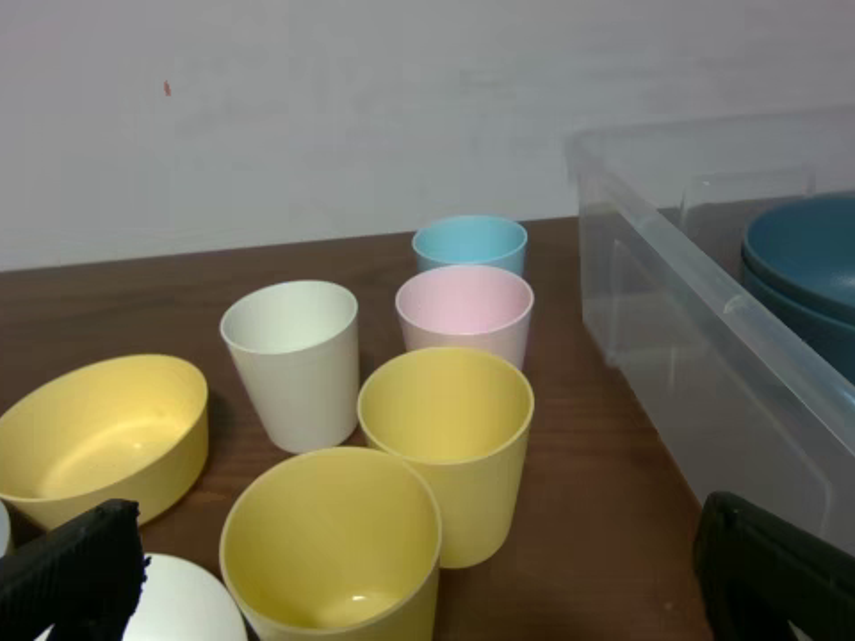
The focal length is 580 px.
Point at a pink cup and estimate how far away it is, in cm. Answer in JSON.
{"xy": [464, 303], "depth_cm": 35.6}
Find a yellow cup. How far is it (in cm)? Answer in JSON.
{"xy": [447, 397], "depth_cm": 29.3}
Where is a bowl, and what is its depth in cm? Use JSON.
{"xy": [100, 438], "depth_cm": 36.8}
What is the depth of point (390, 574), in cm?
25.0
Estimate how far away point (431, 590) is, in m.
0.192
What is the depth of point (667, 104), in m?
0.553
